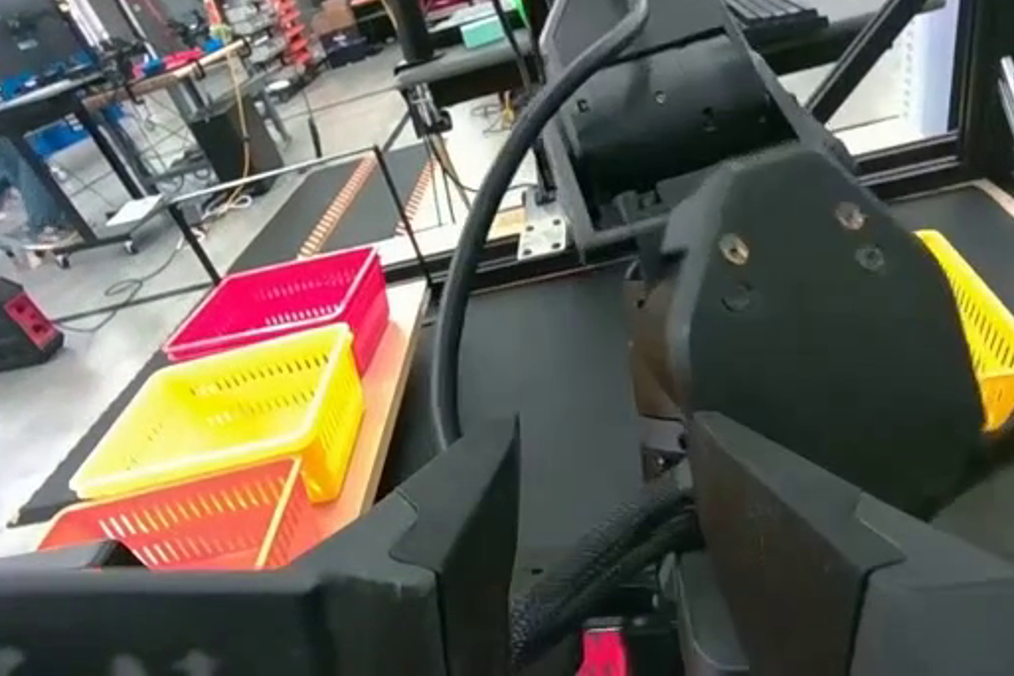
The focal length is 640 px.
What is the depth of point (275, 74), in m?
4.78
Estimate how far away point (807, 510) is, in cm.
7.0
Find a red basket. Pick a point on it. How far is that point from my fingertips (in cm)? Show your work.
Where the fingertips would meet: at (608, 438), depth ≈ 11.0 cm
Red basket: at (273, 301), depth ≈ 57.7 cm
Ahead = object depth - fingertip depth = 57.7 - 11.0 = 46.7 cm
Right of the fingertips ≈ -25.9 cm
Down from the fingertips ≈ -4.2 cm
Straight-line distance = √(ahead² + right² + down²) = √(46.7² + (-25.9)² + (-4.2)²) = 53.6 cm
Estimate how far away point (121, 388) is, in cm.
257.5
